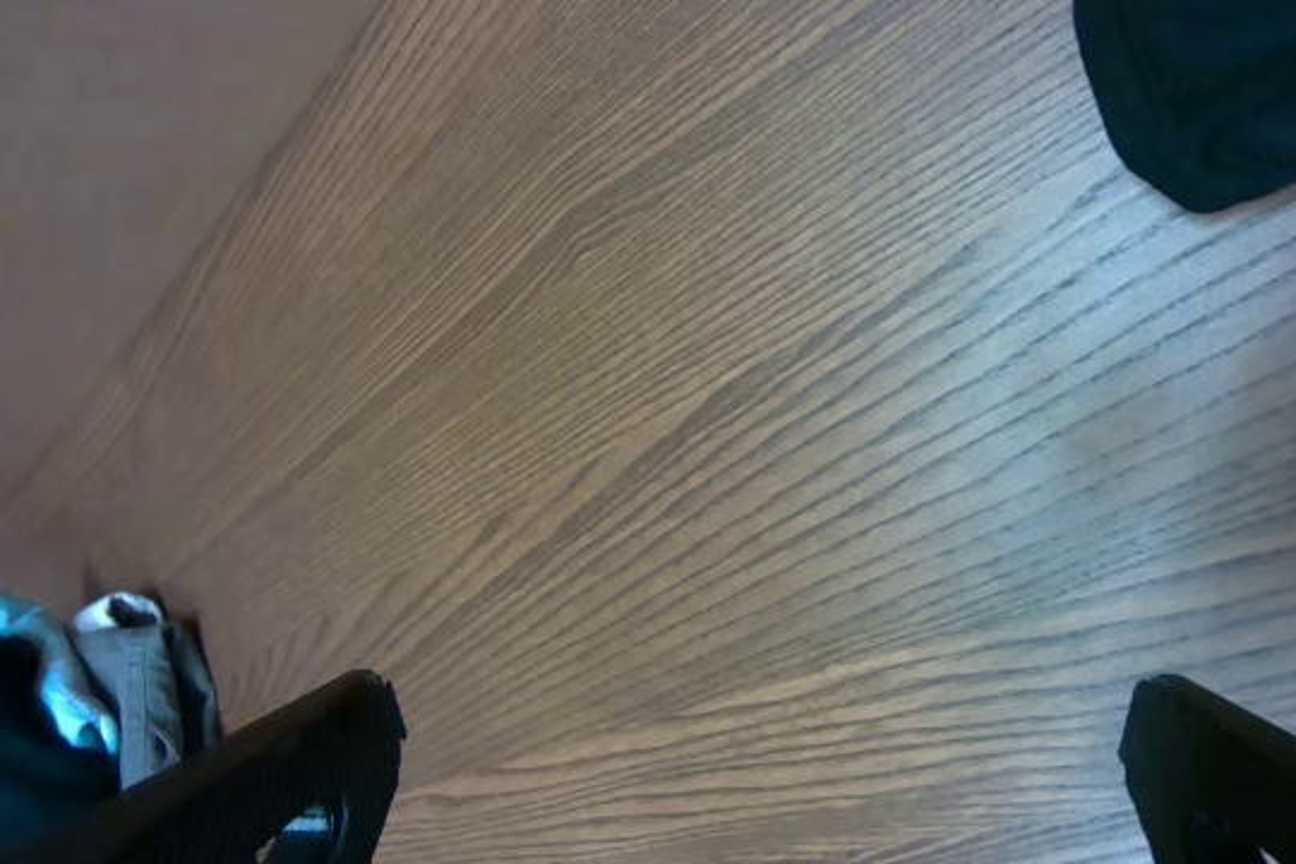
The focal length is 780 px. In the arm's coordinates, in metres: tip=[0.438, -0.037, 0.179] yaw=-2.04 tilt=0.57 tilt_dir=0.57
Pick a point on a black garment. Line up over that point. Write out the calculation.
Black garment: at (1251, 87)
Where the gripper would land: (1038, 459)
Error right in the image ~ 0.051 m
Error up in the image ~ 0.103 m
Image right, in the arm's axes = (cos(yaw), sin(yaw)) = (cos(-2.04), sin(-2.04)) = (-0.452, -0.892)
Image up, in the arm's axes = (-sin(yaw), cos(yaw)) = (0.892, -0.452)
Move = error right * image right + error up * image up = 0.051 * (-0.452, -0.892) + 0.103 * (0.892, -0.452) = (0.069, -0.092) m
Goal = tip + move = (0.438, -0.037) + (0.069, -0.092) = (0.507, -0.129) m
Length of the move = sqrt(0.069**2 + (-0.092)**2) = 0.115 m
Lined up already (within 0.02 m)? 0.115 >= 0.02, so no
